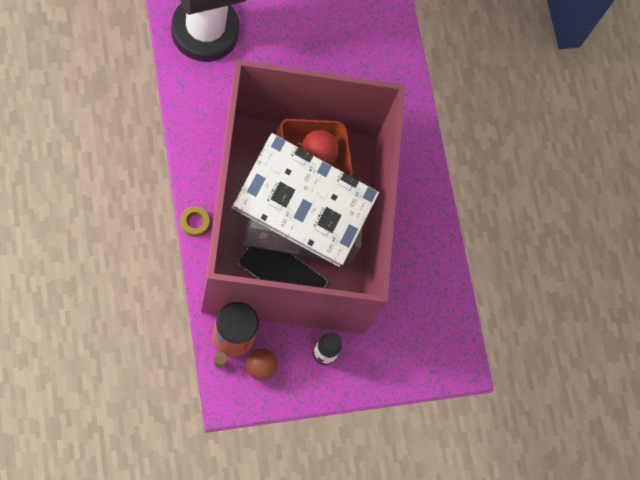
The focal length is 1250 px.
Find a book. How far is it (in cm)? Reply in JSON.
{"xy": [305, 200], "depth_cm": 214.0}
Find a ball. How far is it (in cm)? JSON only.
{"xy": [261, 364], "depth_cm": 217.1}
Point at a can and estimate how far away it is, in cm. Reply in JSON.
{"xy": [235, 329], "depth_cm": 212.8}
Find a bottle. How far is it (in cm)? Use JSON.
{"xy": [327, 348], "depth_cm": 215.9}
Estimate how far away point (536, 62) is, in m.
3.381
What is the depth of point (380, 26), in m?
2.476
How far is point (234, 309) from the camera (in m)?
2.139
